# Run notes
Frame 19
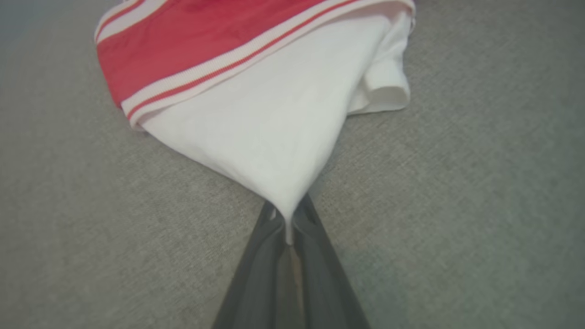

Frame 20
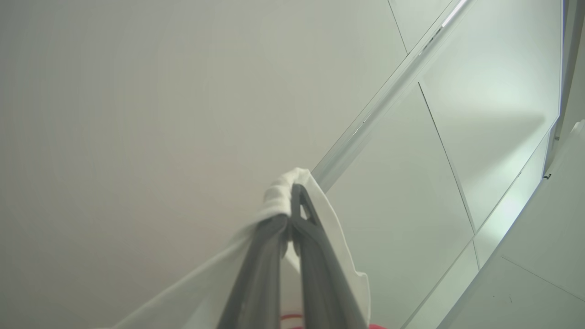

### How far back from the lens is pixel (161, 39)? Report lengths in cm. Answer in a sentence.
In this image, the depth of pixel (161, 39) is roughly 26.1 centimetres.

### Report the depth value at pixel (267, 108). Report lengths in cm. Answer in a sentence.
From where the picture was taken, pixel (267, 108) is about 37.2 centimetres away.

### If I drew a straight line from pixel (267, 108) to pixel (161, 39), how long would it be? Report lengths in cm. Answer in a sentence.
The estimated distance from pixel (161, 39) to pixel (267, 108) is 16.8 centimetres.

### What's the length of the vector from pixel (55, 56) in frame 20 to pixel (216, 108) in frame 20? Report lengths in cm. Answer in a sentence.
The segment joining pixel (55, 56) in frame 20 and pixel (216, 108) in frame 20 has a length of 17.9 centimetres.

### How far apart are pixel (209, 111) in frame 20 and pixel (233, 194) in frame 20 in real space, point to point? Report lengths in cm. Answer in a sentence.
Pixel (209, 111) in frame 20 and pixel (233, 194) in frame 20 sit about 15.4 centimetres from each other.

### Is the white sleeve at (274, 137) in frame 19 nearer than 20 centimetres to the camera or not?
Yep.

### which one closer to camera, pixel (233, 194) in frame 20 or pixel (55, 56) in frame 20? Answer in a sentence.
Weighing pixel (233, 194) in frame 20 against pixel (55, 56) in frame 20 for camera distance, the nearer is pixel (55, 56) in frame 20.

